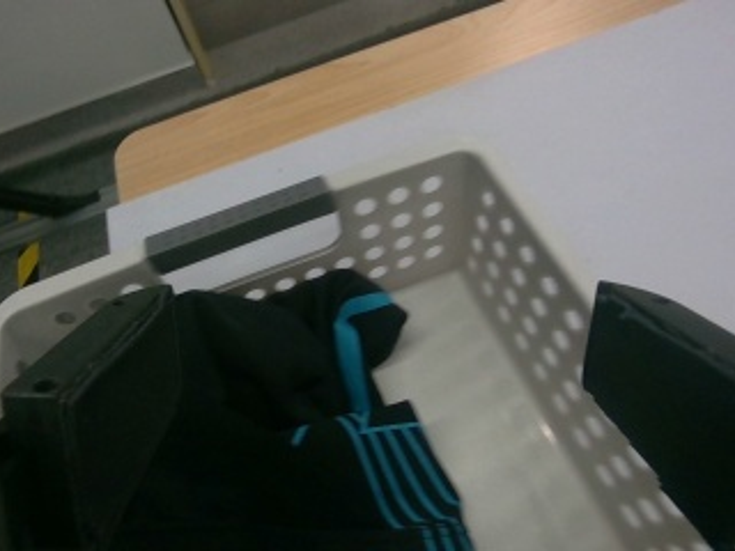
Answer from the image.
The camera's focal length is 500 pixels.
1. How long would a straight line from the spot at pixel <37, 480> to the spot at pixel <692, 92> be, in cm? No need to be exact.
Roughly 39 centimeters in a straight line.
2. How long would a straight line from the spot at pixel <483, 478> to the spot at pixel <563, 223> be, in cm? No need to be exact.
Roughly 15 centimeters in a straight line.
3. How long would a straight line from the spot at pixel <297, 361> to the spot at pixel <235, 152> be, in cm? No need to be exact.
Roughly 22 centimeters in a straight line.
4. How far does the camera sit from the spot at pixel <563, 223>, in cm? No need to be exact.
It's 28 centimeters away.
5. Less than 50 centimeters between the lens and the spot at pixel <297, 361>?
Yes.
